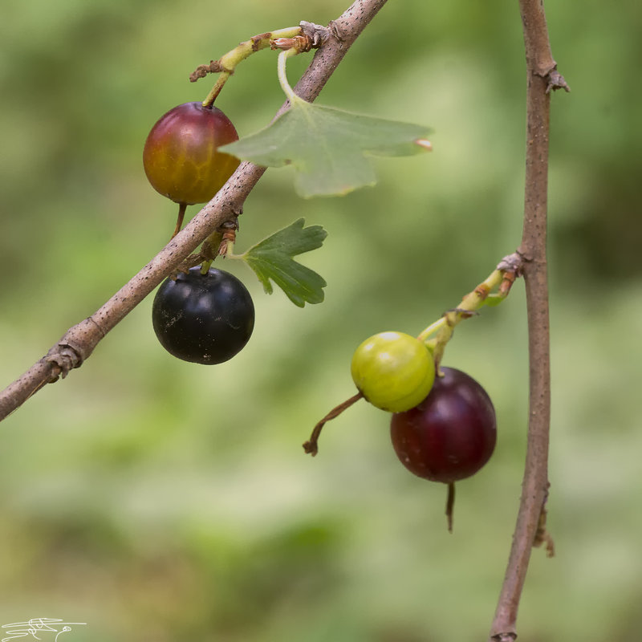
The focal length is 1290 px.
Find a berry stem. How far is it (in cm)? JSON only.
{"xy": [237, 58], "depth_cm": 10.9}
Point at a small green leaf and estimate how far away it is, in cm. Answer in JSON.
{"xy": [328, 147], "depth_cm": 9.8}
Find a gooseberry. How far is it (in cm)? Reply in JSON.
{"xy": [447, 429], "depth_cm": 11.8}
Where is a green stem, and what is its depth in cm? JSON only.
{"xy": [458, 315], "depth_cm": 11.8}
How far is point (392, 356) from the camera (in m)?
0.11
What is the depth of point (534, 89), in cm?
11.6
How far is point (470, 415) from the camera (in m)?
0.12
